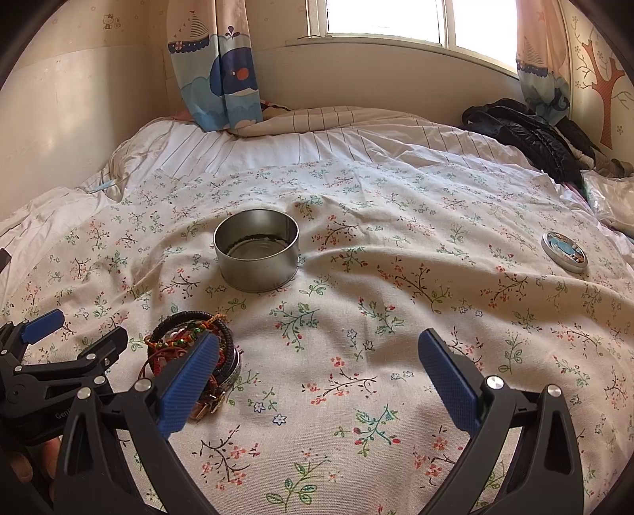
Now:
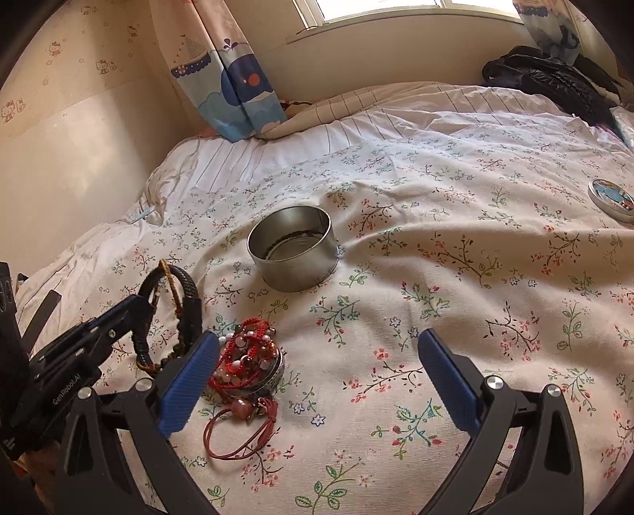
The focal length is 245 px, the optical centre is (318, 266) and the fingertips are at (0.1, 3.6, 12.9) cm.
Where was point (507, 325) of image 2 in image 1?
[454, 346]
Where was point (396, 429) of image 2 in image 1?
[356, 430]
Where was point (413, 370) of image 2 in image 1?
[367, 378]
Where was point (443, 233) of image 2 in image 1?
[403, 259]
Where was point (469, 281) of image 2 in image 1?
[422, 305]
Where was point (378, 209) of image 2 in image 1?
[343, 227]
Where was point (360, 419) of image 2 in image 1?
[323, 419]
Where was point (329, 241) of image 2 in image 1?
[294, 249]
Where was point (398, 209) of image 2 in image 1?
[363, 230]
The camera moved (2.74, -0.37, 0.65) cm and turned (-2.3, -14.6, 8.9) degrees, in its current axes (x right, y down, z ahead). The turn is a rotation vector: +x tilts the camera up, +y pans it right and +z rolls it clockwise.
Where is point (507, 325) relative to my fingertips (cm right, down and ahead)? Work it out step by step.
Same point in image 1: (454, 346)
Lens distortion: too large to triangulate
Estimated depth ≈ 14.5 cm
Right of the camera ≈ 14.8 cm
Down from the camera ≈ 4.6 cm
From the fingertips = (right, down, depth) − fingertips = (14.8, 4.6, 14.5) − (0.1, 3.6, 12.9) = (14.7, 1.0, 1.6) cm
Would closing now pinch that exact spot? no
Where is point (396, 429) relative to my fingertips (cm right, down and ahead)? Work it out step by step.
Same point in image 1: (356, 430)
Lens distortion: large, but it mostly cancels out here
Corrected for the turn = (356, 430) rotated by (2.3, 14.6, -8.9) degrees = (449, 417)
Parallax in x = 449 − 396 = 53 px
Pixels from centre = 449 − 318 = 131 px
Depth = (focal length × move right − pixels from centre × move ahead) ÷ parallax = (245 × 2.74 − 131 × 0.65) ÷ 53 = (671.3 − 85.15) ÷ 53 = 586.15 ÷ 53 = 11.1 cm
Right of the camera ≈ 4.4 cm
Down from the camera ≈ 9.3 cm
From the fingertips = (right, down, depth) − fingertips = (4.4, 9.3, 11.1) − (0.1, 3.6, 12.9) = (4.3, 5.7, -1.8) cm
Would closing now pinch that exact spot? no
